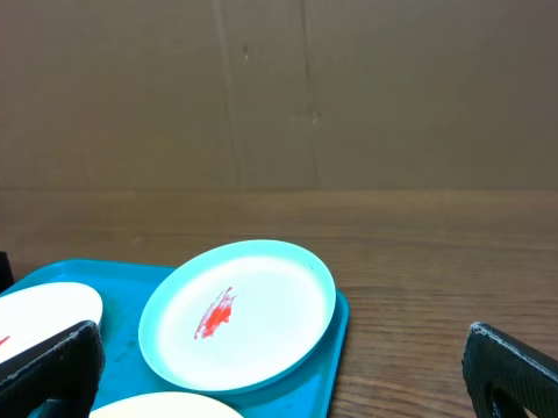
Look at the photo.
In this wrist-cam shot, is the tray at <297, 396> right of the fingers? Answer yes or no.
Yes.
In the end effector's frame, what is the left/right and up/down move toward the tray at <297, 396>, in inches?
Right by 0.4 in, down by 7.2 in.
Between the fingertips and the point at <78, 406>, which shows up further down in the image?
The point at <78, 406>.
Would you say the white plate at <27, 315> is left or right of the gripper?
Left.
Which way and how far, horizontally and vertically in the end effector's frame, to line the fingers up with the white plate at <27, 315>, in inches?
Left by 11.3 in, down by 8.4 in.
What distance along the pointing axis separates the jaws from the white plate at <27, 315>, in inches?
10.1 in.
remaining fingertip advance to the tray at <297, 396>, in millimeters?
133 mm.
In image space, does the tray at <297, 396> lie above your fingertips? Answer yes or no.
No.
